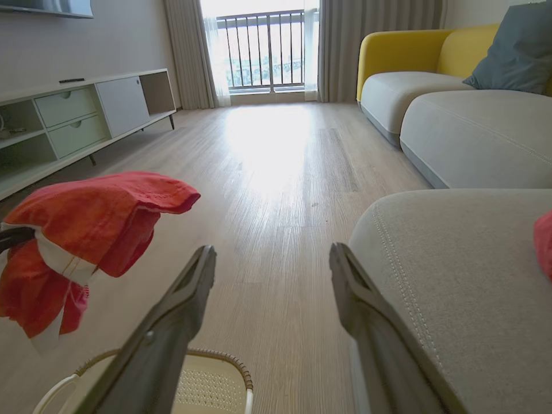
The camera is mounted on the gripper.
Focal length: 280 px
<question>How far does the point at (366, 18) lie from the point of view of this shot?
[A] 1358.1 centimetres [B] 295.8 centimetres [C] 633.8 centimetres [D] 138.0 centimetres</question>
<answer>[B] 295.8 centimetres</answer>
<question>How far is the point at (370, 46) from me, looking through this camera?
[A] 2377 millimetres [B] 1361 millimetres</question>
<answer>[A] 2377 millimetres</answer>
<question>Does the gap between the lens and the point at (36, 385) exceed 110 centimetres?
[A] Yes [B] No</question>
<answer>[B] No</answer>
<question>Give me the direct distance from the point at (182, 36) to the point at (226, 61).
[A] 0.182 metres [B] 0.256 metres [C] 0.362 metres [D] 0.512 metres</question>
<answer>[D] 0.512 metres</answer>
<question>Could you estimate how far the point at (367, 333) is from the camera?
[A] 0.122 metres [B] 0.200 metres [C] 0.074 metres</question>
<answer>[C] 0.074 metres</answer>
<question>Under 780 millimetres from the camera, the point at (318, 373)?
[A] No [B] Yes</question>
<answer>[B] Yes</answer>
